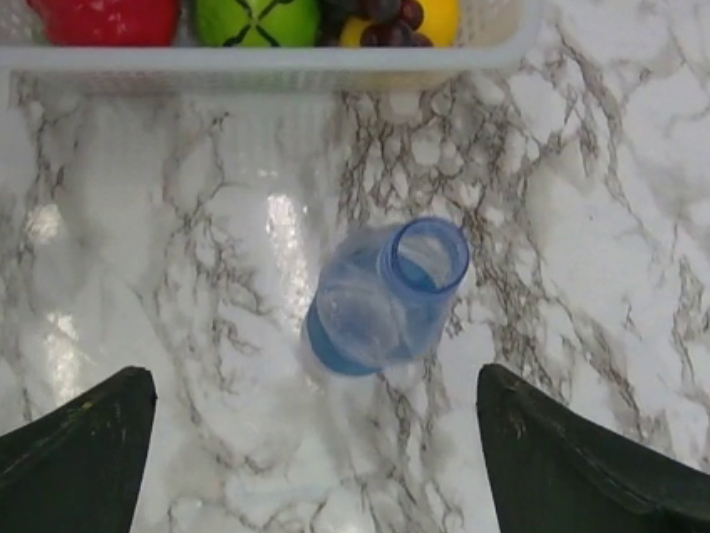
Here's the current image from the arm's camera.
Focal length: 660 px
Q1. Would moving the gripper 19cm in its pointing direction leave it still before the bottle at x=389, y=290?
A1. no

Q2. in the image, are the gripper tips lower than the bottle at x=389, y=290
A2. Yes.

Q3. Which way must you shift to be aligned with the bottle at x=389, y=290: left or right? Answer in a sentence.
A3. To reach the bottle at x=389, y=290, the hand has to go right.

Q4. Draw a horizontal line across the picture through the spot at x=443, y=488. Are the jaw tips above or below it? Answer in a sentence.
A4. The jaw tips appear above the spot at x=443, y=488 in the picture.

